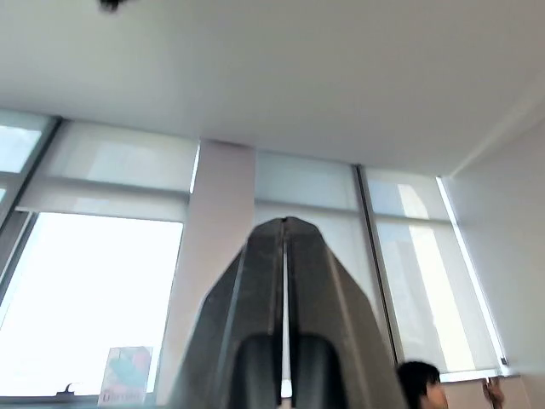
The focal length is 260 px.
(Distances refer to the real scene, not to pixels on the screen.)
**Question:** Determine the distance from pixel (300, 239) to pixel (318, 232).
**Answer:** 0.6 cm

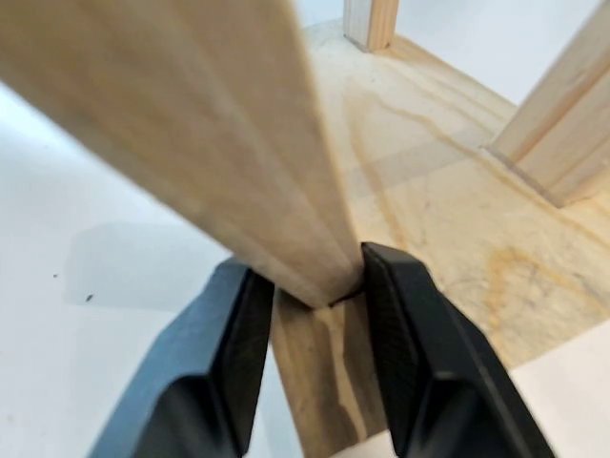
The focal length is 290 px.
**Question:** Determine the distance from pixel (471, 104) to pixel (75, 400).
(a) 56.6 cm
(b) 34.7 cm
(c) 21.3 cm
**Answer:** c

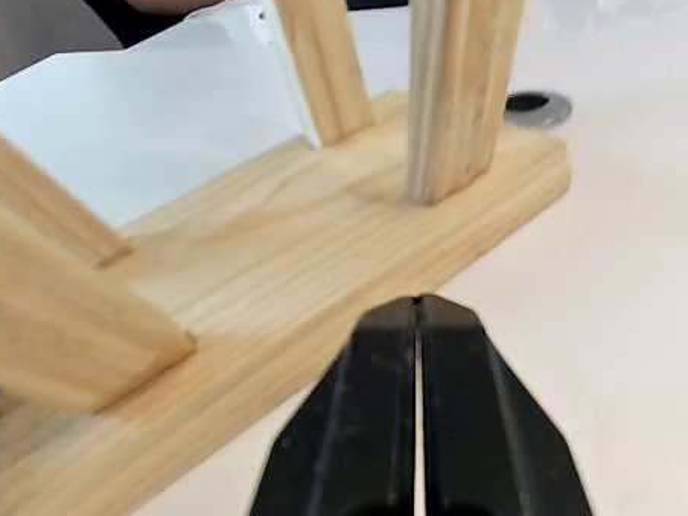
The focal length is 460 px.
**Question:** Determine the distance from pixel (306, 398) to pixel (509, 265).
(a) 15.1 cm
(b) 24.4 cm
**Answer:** a

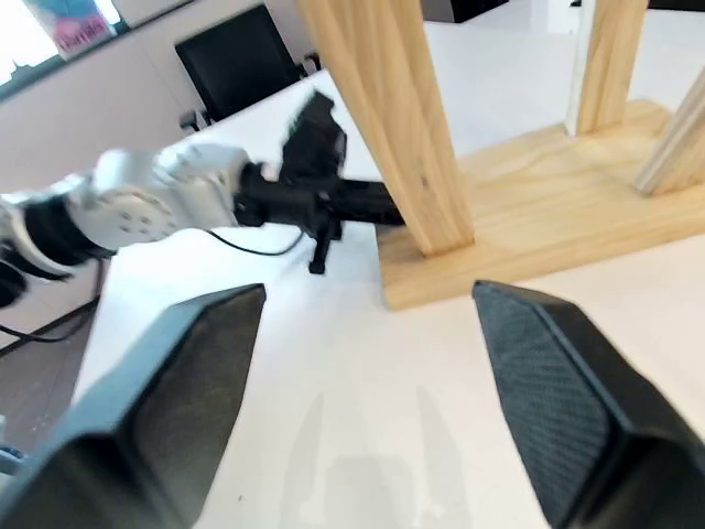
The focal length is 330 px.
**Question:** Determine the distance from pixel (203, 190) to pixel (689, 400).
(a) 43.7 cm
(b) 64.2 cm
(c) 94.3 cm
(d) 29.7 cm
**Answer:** d

